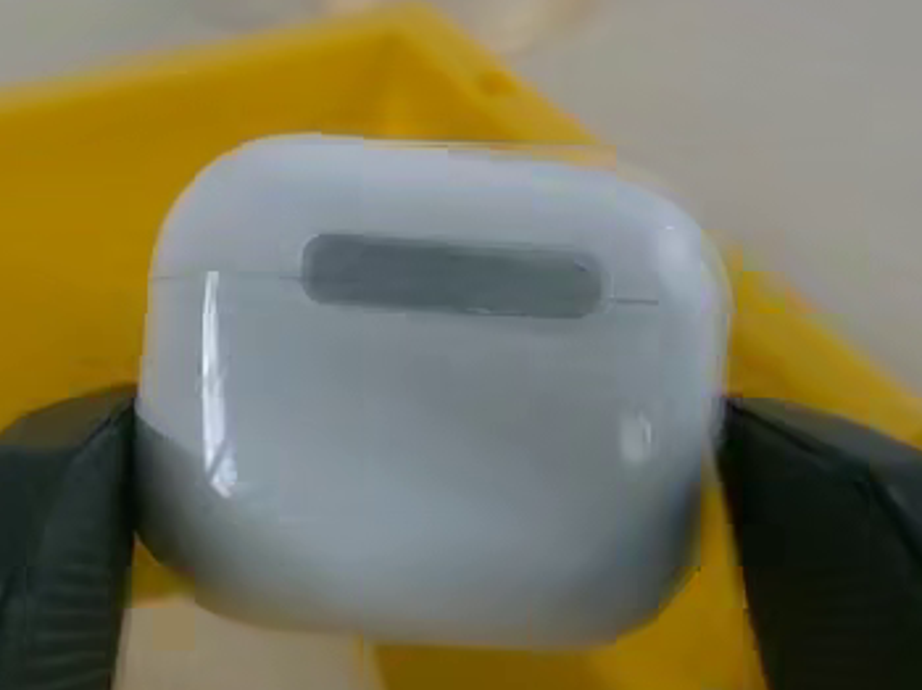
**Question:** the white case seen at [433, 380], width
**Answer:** 52 millimeters, roughly.

